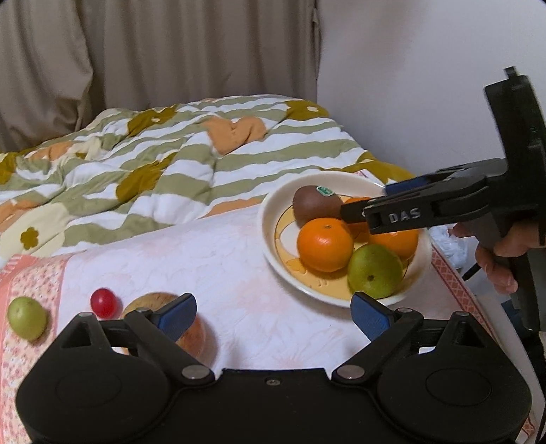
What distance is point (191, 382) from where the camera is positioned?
0.055m

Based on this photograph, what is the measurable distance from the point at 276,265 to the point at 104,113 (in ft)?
4.038

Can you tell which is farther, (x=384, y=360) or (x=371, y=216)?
(x=371, y=216)

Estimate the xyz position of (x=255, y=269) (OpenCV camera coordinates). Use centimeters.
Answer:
(-1.9, 5.0, 27.3)

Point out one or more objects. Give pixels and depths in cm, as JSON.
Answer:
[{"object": "apple", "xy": [200, 338], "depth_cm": 18.0}]

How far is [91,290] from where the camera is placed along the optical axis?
0.242 m

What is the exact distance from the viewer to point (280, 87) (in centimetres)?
133.6

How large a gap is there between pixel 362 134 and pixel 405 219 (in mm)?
992

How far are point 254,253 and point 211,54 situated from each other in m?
1.194

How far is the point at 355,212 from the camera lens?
21.6 centimetres

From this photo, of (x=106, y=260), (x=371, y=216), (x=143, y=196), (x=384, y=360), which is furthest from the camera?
(x=143, y=196)

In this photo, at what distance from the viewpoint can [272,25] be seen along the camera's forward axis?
3.458 feet

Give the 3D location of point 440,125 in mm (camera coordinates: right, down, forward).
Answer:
(501, -300, 640)

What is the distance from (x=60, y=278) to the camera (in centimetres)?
24.7

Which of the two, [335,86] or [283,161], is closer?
[283,161]

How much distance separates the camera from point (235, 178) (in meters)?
0.703

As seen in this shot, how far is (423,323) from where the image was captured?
8.6 cm

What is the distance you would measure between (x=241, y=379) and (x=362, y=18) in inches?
44.79
